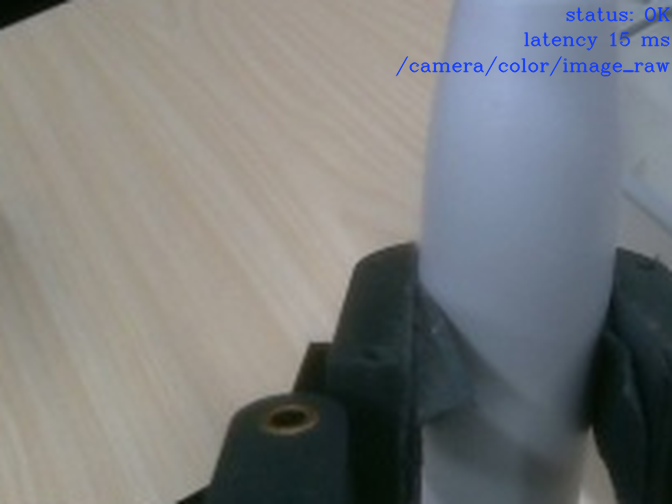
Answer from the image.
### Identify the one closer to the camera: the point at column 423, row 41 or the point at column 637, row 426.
point at column 637, row 426

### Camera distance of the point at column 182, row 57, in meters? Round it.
0.44

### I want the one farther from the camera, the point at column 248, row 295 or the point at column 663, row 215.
point at column 248, row 295

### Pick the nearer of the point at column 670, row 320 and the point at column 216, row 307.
point at column 670, row 320

